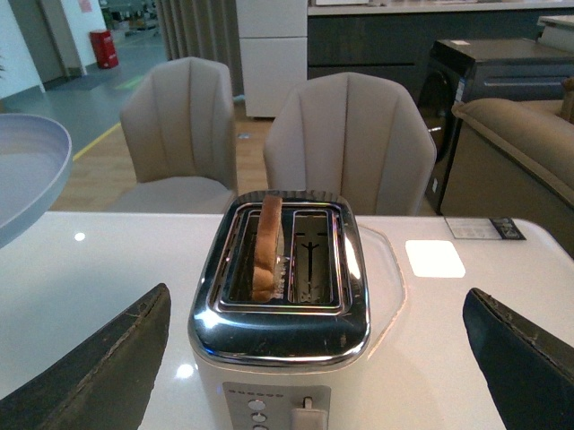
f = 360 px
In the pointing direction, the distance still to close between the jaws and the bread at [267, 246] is 19.0 cm.
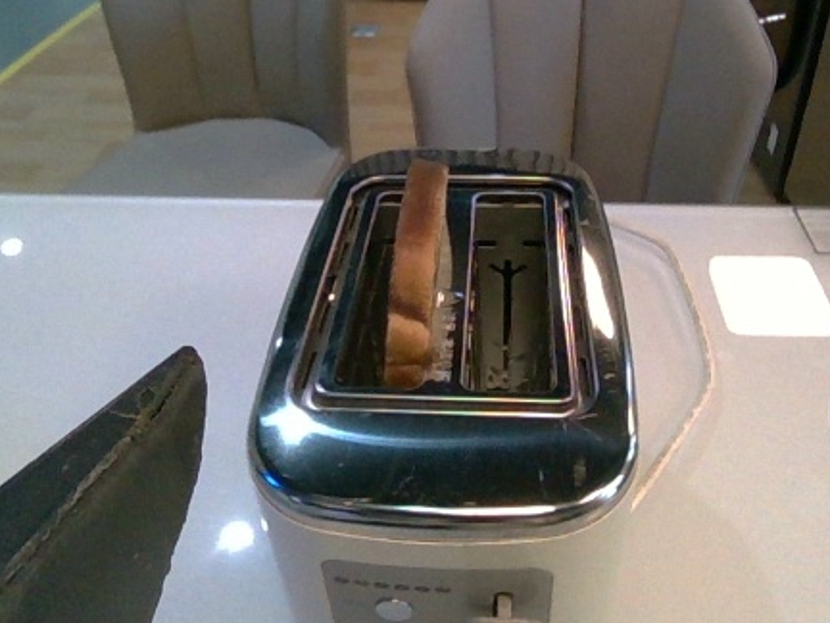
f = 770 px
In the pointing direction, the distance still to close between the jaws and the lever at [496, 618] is 9.7 cm.
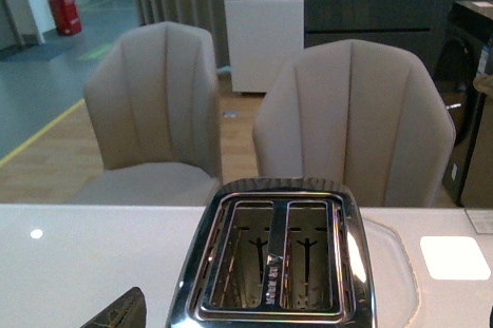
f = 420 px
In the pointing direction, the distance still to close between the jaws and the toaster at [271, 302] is 15.9 cm.
